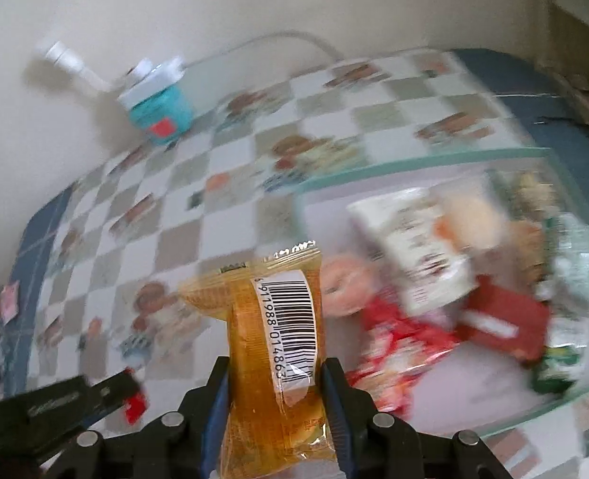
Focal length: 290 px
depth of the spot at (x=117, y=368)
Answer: ~25.7 centimetres
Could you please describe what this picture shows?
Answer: A black gripper is holding a shiny orange-gold packet above a checkered, patterned surface, with a teal-rimmed tray of assorted items on the right and a teal object with a white top at the back.
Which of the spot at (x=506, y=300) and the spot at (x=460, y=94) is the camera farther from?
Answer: the spot at (x=460, y=94)
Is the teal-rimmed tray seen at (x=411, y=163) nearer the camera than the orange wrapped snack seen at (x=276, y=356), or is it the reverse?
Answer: the orange wrapped snack
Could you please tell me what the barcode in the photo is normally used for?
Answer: It is normally scanned to identify a product, such as at a shop checkout.
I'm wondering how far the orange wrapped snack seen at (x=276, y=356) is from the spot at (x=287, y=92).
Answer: ~42.2 centimetres
